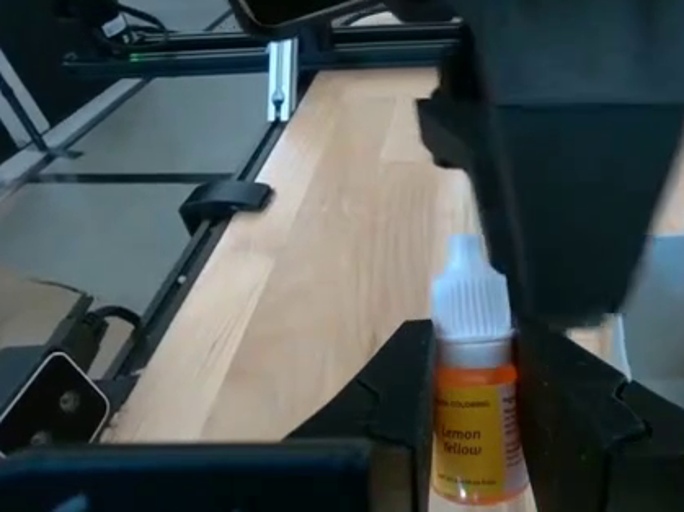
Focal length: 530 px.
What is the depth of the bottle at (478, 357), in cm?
10.3
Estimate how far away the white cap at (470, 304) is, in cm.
11.1
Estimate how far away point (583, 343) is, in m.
0.258
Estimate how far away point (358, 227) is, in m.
0.341
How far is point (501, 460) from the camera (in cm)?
9.8
